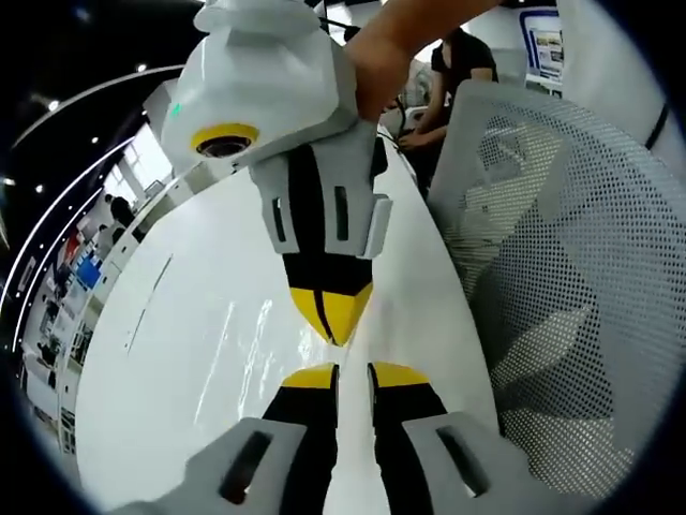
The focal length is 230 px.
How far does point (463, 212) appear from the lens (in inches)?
8.77

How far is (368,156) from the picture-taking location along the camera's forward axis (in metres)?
0.092

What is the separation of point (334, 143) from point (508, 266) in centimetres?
15.7

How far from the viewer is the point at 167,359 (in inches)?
9.05

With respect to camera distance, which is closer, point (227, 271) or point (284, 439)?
point (284, 439)

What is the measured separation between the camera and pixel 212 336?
0.782 ft

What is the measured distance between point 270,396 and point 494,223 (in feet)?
0.838

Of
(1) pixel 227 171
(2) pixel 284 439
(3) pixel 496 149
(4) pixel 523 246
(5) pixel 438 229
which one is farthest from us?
(1) pixel 227 171

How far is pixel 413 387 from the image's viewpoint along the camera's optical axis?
0.268 ft

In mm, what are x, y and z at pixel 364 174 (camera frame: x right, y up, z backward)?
(7, 38, -96)

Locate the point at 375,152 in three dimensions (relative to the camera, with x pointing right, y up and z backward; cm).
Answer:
(1.2, 4.9, -9.7)

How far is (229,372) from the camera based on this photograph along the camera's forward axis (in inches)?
7.73

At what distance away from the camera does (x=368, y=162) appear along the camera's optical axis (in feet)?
0.307

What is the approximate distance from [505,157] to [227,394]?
34.8cm

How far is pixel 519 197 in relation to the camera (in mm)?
141

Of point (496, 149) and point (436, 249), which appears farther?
point (436, 249)

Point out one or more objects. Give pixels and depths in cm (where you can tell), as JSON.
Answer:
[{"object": "person", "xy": [456, 75]}, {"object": "white mesh chair", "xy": [557, 268]}, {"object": "bag", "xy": [232, 333], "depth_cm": 23.3}]

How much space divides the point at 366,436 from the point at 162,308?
0.423 meters
